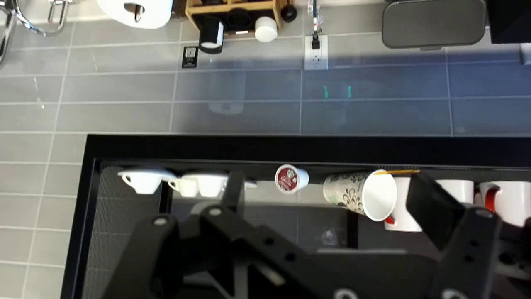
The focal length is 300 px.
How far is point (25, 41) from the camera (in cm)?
108.2
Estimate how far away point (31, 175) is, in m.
0.979
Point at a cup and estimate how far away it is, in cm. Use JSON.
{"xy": [359, 193], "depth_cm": 50.7}
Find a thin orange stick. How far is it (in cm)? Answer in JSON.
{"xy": [398, 172], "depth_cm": 51.3}
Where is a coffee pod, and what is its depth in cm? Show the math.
Location: (291, 179)
Opposite edges: (275, 174), (305, 186)
Apparent size = √((305 − 275)² + (186 − 174)²) = 32 px
Real size ≈ 5.7 cm
Distance from the camera = focal length × real size / apparent size = 300 × 5.7 / 32 = 53.4 cm
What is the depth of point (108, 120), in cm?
97.5
